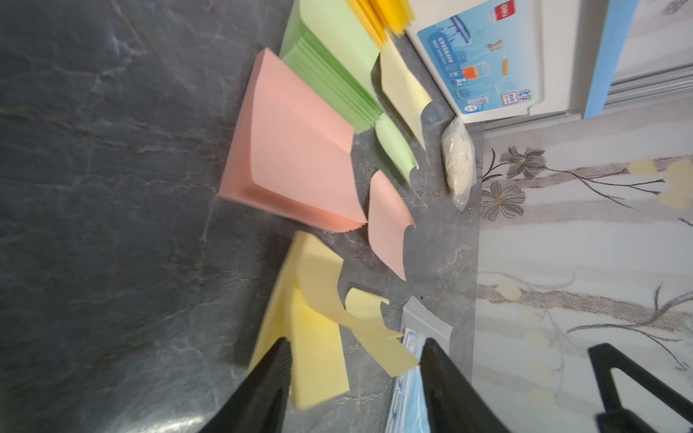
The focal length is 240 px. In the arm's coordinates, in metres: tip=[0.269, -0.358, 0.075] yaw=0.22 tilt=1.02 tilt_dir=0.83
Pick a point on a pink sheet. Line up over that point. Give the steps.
Pink sheet: at (287, 172)
Going straight down, the gripper lands at: (281, 324)
Error right in the image ≈ -0.002 m
Error up in the image ≈ 0.071 m
Image right, in the arm's axes = (cos(yaw), sin(yaw)) = (cos(0.22), sin(0.22)) = (0.976, 0.218)
Image up, in the arm's axes = (-sin(yaw), cos(yaw)) = (-0.218, 0.976)
Move = error right · image right + error up · image up = -0.002 · (0.976, 0.218) + 0.071 · (-0.218, 0.976) = (-0.017, 0.069) m
New position = tip + move = (0.269, -0.358) + (-0.017, 0.069) = (0.252, -0.289) m
Length of the move = √((-0.017)² + 0.069²) = 0.071 m
Lined up already (within 0.02 m)? 0.071 ≥ 0.02, so no
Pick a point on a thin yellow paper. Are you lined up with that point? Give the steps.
Thin yellow paper: at (402, 89)
Going straight down, the gripper lands at: (281, 324)
Error right in the image ≈ 0.161 m
Error up in the image ≈ 0.184 m
Image right, in the arm's axes = (cos(yaw), sin(yaw)) = (cos(0.22), sin(0.22)) = (0.976, 0.218)
Image up, in the arm's axes = (-sin(yaw), cos(yaw)) = (-0.218, 0.976)
Move = error right · image right + error up · image up = 0.161 · (0.976, 0.218) + 0.184 · (-0.218, 0.976) = (0.117, 0.215) m
New position = tip + move = (0.269, -0.358) + (0.117, 0.215) = (0.386, -0.143) m
Length of the move = √(0.117² + 0.215²) = 0.245 m
Lined up (within 0.02 m)? 0.245 ≥ 0.02, so no
